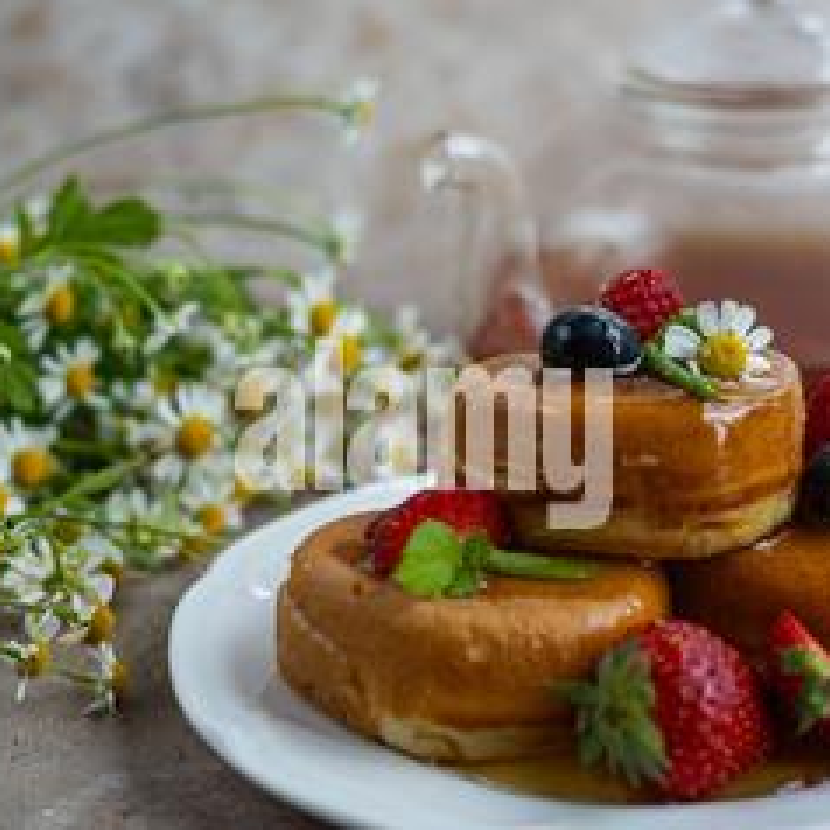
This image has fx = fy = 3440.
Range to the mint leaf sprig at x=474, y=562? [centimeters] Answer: ~70.5 centimeters.
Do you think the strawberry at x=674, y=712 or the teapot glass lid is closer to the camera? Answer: The strawberry.
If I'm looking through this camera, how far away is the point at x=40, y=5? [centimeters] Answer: ~112.7 centimeters.
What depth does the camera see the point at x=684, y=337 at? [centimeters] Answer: ~72.8 centimeters.
